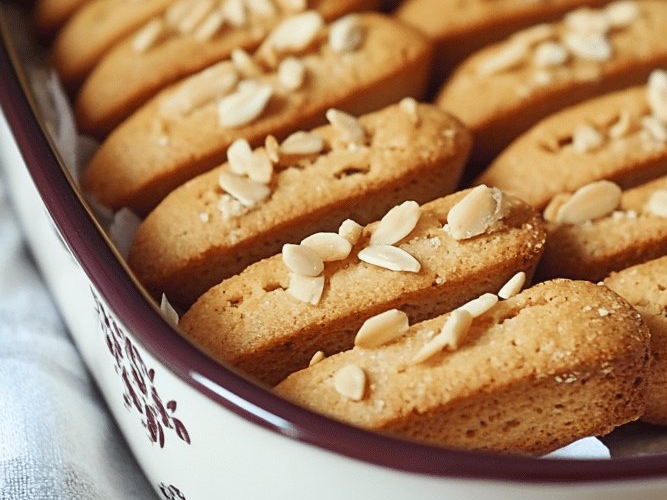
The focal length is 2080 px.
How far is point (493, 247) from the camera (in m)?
0.456
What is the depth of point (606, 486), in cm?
39.8
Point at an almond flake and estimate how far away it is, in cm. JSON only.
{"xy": [388, 258], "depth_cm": 45.1}
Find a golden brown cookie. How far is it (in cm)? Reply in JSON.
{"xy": [494, 375], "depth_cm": 42.6}
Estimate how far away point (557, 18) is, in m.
0.566
